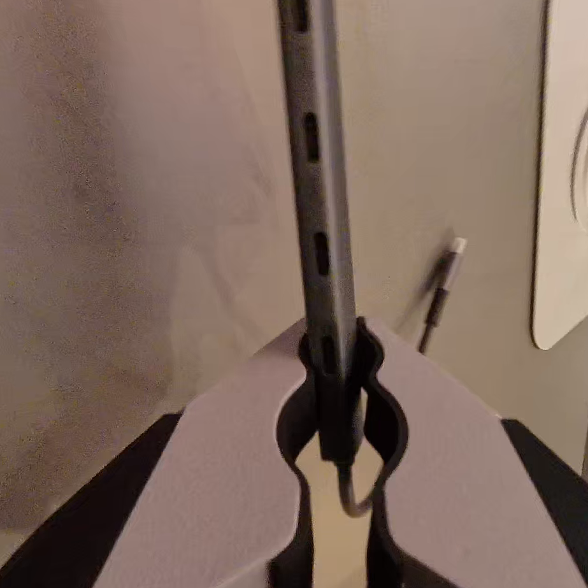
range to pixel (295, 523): 7 cm
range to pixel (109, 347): 14 cm
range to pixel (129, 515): 7 cm
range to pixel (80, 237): 13 cm
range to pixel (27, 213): 13 cm
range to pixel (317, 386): 11 cm
